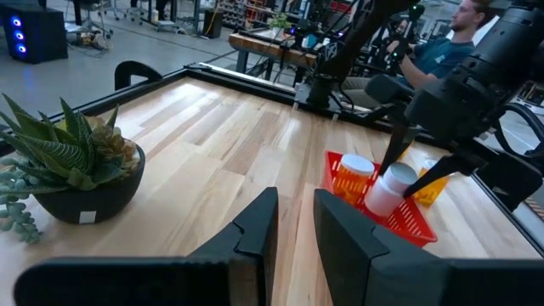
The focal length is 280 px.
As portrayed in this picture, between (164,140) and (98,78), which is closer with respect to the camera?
(164,140)

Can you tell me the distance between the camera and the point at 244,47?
1723 millimetres

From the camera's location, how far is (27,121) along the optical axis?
0.199 meters

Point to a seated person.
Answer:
[455, 37]

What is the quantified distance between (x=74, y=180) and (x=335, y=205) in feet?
0.693

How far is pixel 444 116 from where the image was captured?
23.5cm

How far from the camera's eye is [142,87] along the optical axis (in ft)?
1.869

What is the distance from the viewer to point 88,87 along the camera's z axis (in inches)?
100.76

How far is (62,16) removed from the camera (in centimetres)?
282.1

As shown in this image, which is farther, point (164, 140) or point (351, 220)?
point (164, 140)

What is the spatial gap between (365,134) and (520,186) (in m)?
0.442

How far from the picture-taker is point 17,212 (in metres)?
0.221

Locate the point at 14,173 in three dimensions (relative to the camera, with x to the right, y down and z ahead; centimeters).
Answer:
(-21.0, 1.5, 22.1)

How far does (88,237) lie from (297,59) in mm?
1605

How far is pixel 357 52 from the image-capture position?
1.970 ft

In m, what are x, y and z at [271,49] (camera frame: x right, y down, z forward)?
(-0.014, -0.659, 1.709)

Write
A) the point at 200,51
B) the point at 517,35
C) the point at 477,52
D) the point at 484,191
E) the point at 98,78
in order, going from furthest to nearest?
1. the point at 200,51
2. the point at 98,78
3. the point at 484,191
4. the point at 477,52
5. the point at 517,35

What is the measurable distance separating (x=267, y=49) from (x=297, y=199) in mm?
1510
